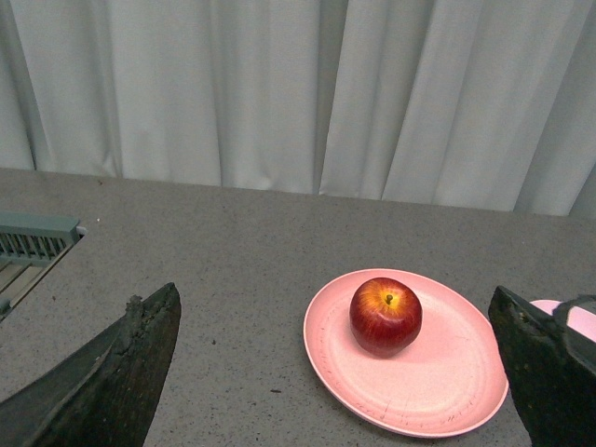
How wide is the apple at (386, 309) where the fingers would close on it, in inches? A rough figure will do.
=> Just about 3in.
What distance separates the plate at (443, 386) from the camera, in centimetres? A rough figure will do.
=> About 40cm from the camera.
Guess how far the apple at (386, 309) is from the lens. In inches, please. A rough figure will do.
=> Approximately 16in.
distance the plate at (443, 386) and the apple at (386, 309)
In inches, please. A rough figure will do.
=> 4in or so.
